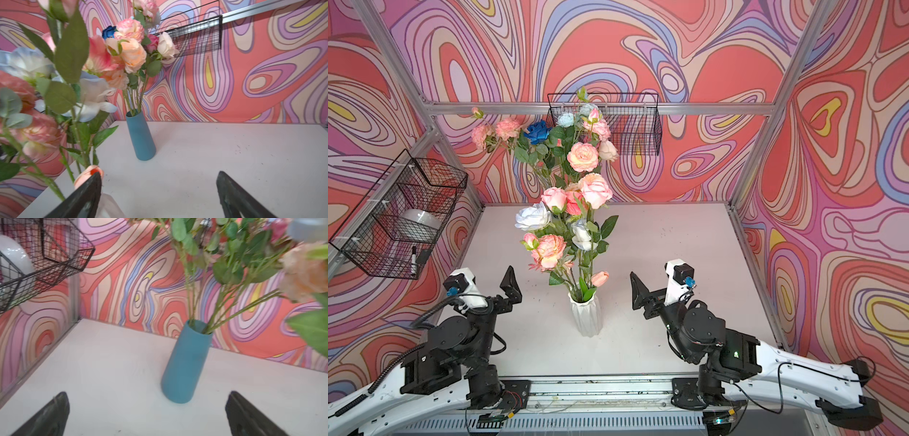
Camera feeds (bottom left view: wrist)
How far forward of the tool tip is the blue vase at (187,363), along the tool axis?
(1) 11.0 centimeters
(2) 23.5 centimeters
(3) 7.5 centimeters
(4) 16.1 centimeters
2
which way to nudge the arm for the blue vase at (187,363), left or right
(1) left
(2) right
2
